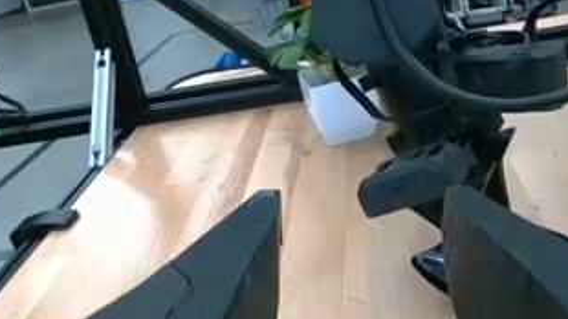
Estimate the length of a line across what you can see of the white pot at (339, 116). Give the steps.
Physical size ≈ 8.1 cm
Edge pixels: (298, 80), (358, 139)
Apparent size = √((358 - 298)² + (139 - 80)²) = 84 px
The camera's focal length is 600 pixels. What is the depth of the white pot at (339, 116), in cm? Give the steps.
Distance = focal length × physical size / apparent size = 600 × 8.1 / 84 = 57.9 cm
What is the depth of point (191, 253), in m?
0.078
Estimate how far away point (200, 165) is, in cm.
59.8
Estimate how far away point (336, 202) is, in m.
0.481
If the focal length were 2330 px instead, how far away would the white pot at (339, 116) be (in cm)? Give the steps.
Distance = focal length × physical size / apparent size = 2330 × 8.1 / 84 = 224.7 cm
